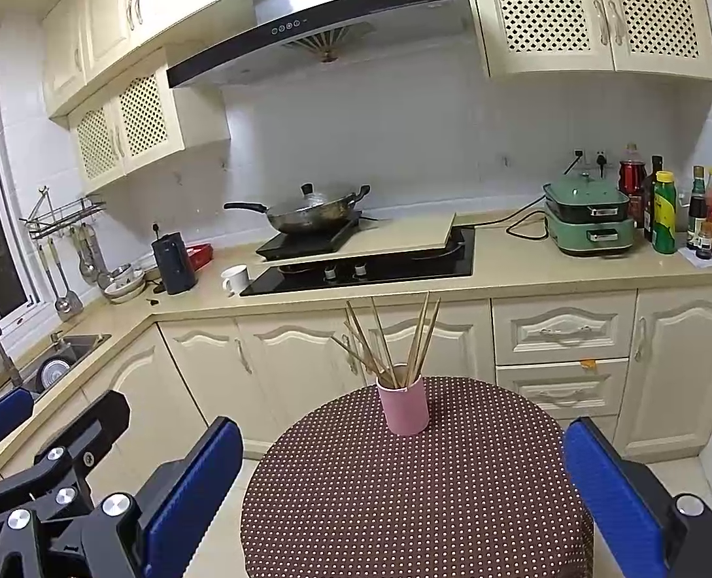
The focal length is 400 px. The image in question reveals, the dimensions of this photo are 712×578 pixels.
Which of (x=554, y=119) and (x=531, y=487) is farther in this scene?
(x=554, y=119)

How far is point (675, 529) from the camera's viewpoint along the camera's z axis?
5.2 centimetres

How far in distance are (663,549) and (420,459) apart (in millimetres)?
617

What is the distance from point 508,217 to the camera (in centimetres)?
138.3

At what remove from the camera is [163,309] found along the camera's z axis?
139.3 centimetres

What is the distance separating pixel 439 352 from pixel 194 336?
85.8 cm

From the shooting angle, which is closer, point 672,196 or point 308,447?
point 308,447

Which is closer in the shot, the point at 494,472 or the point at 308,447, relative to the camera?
the point at 494,472

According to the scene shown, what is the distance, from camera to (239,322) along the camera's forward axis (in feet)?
4.152

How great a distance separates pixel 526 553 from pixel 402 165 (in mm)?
1327

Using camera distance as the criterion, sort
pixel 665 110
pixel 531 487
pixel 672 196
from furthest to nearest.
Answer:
pixel 665 110 > pixel 672 196 > pixel 531 487

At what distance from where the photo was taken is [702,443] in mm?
946

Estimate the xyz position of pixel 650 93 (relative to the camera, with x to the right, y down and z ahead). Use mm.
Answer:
(1015, -721, 1019)

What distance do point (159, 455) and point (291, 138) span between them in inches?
52.34

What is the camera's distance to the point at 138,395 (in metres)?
1.266

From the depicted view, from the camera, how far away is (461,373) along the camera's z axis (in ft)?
3.628

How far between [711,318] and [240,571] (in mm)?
1707

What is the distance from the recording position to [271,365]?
1.308 m

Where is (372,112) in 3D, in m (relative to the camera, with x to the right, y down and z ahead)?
(0.050, -0.657, 1.396)

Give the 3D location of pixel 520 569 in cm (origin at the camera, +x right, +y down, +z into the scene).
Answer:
(19.9, 35.6, 38.7)

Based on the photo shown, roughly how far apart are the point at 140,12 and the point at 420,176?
1252 millimetres

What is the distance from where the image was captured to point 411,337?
110.1cm

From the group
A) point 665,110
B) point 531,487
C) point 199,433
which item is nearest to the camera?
point 531,487
